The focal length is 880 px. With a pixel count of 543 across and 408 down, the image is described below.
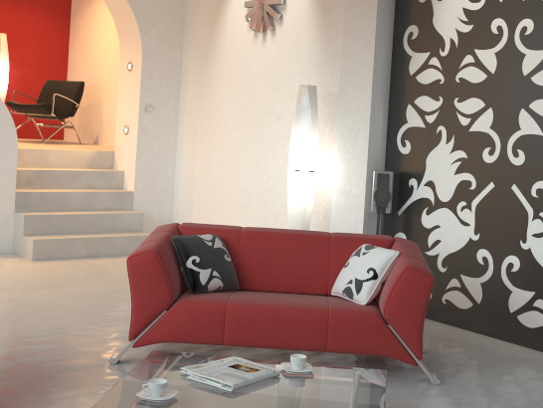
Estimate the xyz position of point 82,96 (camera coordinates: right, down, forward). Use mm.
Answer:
(-2378, -1360, 11129)

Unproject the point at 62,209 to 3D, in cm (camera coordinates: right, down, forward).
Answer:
(-213, 5, 914)

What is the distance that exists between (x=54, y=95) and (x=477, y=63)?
19.4 ft

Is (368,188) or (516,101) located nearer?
(516,101)

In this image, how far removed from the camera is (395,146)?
7.14 metres

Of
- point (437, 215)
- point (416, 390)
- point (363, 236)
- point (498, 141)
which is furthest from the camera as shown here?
point (437, 215)

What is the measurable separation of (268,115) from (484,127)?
266 cm

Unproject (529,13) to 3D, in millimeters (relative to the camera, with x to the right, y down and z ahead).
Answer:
(1816, -1337, 6055)

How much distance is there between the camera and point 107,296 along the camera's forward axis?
709 cm

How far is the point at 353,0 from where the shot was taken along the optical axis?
721cm

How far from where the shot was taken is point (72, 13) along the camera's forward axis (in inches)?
474

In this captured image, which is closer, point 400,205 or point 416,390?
point 416,390

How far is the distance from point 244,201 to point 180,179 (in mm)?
1236

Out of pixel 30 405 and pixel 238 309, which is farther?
pixel 238 309

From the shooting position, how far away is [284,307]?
517 cm

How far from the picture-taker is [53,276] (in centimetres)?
778

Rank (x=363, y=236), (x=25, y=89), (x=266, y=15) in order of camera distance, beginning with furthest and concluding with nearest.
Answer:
(x=25, y=89), (x=266, y=15), (x=363, y=236)

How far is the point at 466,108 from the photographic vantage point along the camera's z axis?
6.53 metres

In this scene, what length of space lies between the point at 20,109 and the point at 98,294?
4.42 m

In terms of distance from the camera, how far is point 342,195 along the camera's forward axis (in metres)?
7.36

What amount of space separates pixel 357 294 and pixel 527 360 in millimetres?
1319

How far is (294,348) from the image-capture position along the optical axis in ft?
16.9

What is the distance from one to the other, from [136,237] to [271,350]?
3.71 meters
